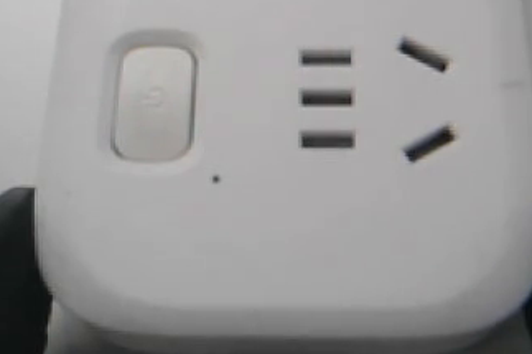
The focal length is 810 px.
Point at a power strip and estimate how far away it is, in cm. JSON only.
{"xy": [290, 167], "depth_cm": 10.4}
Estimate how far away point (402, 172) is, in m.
0.103
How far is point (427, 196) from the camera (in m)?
0.102
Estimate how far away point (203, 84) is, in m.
0.109
